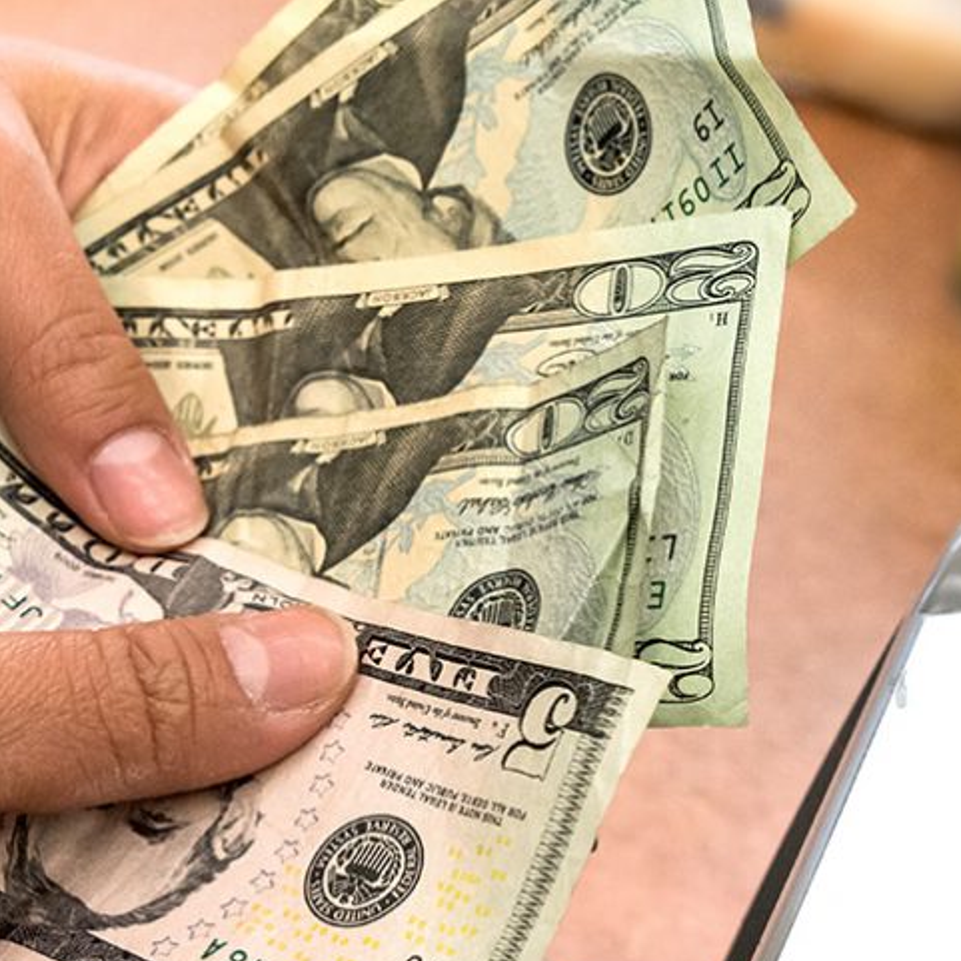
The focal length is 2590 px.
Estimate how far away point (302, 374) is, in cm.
42.0
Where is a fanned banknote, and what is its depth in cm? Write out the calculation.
Location: (524, 344)
Opposite edges: (112, 278), (760, 456)
Span in the image = √((760 − 112)² + (456 − 278)²) = 672 px
Real span ≈ 10.5 cm
Distance from the camera = focal length × real span / span in the image = 2590 × 10.5 / 672 = 40.5 cm
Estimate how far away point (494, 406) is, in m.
0.40
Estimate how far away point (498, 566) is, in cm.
38.7
